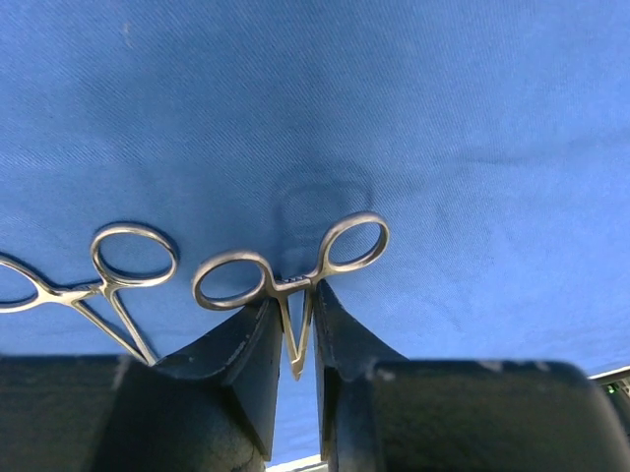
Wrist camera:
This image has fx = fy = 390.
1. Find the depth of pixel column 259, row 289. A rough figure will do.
About 13cm
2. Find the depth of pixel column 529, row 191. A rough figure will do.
About 14cm
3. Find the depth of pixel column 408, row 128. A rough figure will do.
About 11cm
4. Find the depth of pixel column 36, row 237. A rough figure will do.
About 10cm
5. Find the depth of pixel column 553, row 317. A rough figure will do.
About 25cm
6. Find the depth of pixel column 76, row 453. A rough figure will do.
About 3cm
